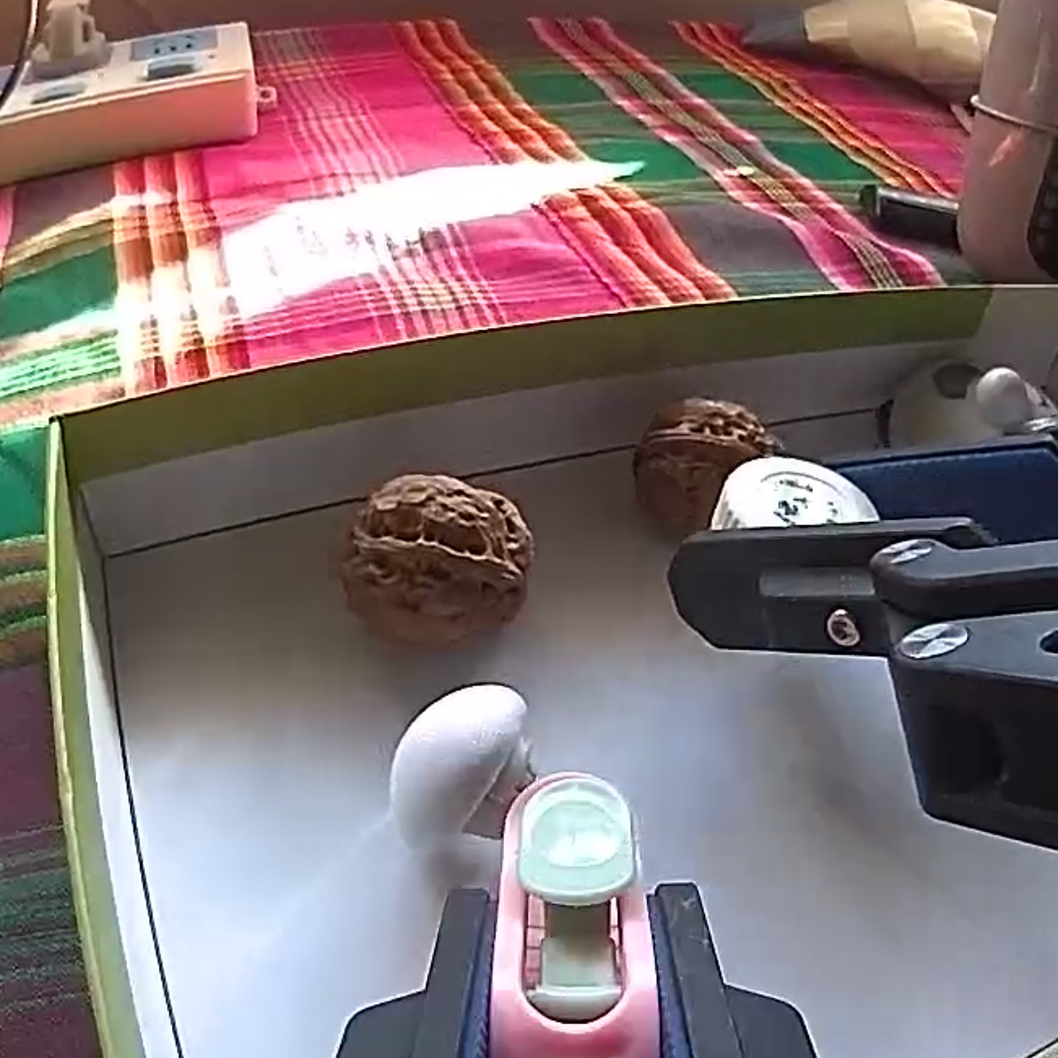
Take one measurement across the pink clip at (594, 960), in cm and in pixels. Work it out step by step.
Actual size ≈ 1.7 cm
Endpoints: (493, 962), (654, 959)
Size in pixels = √((654 − 493)² + (962 − 959)²) = 161 px
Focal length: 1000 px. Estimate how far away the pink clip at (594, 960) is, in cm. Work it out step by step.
Depth = focal length × actual size ÷ size in pixels = 1000 × 1.7 ÷ 161 = 10.6 cm
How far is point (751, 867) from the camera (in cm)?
15.1
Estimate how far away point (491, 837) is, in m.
0.149
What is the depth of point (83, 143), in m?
0.279
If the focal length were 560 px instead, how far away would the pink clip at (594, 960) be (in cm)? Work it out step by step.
Depth = focal length × actual size ÷ size in pixels = 560 × 1.7 ÷ 161 = 5.9 cm
